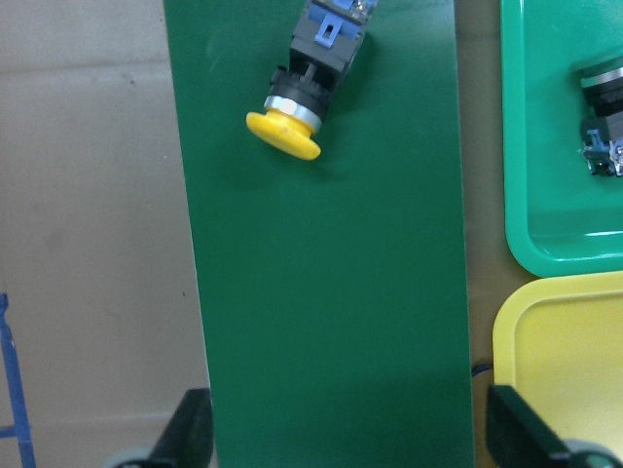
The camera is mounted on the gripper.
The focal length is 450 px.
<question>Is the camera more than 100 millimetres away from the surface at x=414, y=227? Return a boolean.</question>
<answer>True</answer>
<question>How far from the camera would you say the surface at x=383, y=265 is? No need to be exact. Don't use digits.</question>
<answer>Two hundred forty-six millimetres</answer>
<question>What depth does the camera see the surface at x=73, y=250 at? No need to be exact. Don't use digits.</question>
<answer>Three hundred fourteen millimetres</answer>
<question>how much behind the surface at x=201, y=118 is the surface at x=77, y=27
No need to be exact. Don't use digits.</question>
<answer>Sixty-two millimetres</answer>
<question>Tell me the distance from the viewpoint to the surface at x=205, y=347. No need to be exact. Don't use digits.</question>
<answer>Two hundred forty-nine millimetres</answer>
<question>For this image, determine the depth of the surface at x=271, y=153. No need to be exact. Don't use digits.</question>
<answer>Two hundred thirty-seven millimetres</answer>
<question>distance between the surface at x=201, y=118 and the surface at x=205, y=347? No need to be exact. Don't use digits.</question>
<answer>One hundred twenty-four millimetres</answer>
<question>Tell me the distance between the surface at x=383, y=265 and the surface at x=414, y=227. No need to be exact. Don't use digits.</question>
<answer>Twenty-seven millimetres</answer>
